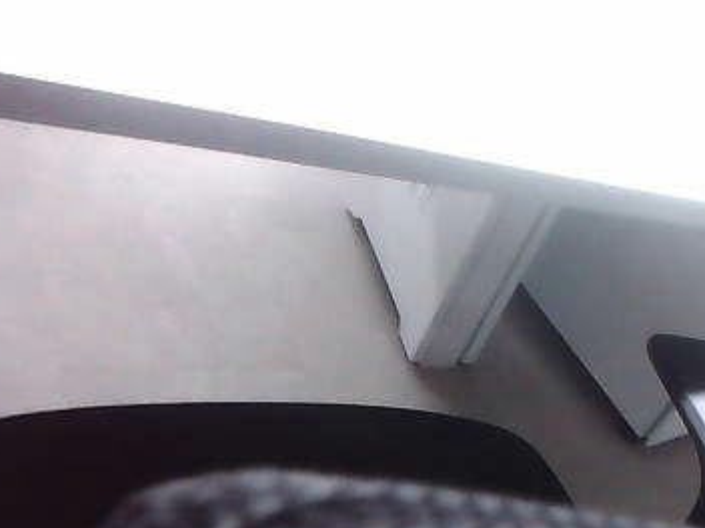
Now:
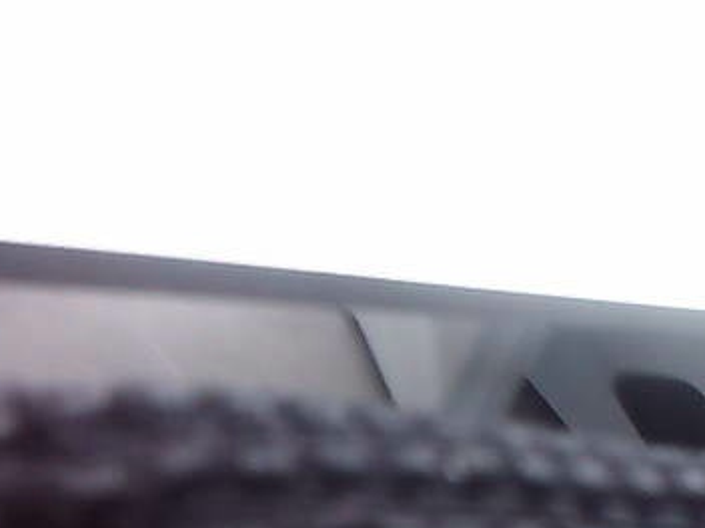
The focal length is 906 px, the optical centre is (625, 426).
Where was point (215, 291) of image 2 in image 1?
[216, 143]
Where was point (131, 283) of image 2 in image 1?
[143, 130]
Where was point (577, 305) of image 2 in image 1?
[547, 183]
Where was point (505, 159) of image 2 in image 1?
[489, 48]
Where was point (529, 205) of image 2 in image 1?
[509, 91]
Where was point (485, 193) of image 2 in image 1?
[467, 77]
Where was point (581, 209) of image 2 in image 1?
[559, 99]
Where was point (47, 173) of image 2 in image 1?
[71, 30]
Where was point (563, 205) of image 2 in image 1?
[542, 94]
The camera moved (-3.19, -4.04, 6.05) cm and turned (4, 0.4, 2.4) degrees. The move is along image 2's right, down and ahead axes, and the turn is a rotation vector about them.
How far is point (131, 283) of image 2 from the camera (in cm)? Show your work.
Same point in image 1: (143, 130)
Lens distortion: small
Without the rotation = (143, 130) rotated by (-4, -0.4, -2.4) degrees = (134, 218)
Parallax in y = 218 - 283 = -65 px
Pixels from centre = 218 - 426 = -208 px
Depth = (focal length × move down - pixels from centre × move ahead) / parallax = (906 × (-4.04) - (-208) × 6.05) / (-65) = (-3660.24 - (-1258.4)) / (-65) = -2401.84 / (-65) = 37.0 cm
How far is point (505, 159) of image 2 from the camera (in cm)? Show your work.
Same point in image 1: (489, 48)
Lens distortion: small
Without the rotation = (489, 48) rotated by (-4, -0.4, -2.4) degrees = (472, 126)
Parallax in x = 472 - 505 = -33 px
Pixels from centre = 472 - 625 = -153 px
Depth = (focal length × move right - pixels from centre × move ahead) / parallax = (906 × (-3.19) - (-153) × 6.05) / (-33) = (-2890.14 - (-925.65)) / (-33) = -1964.49 / (-33) = 59.5 cm
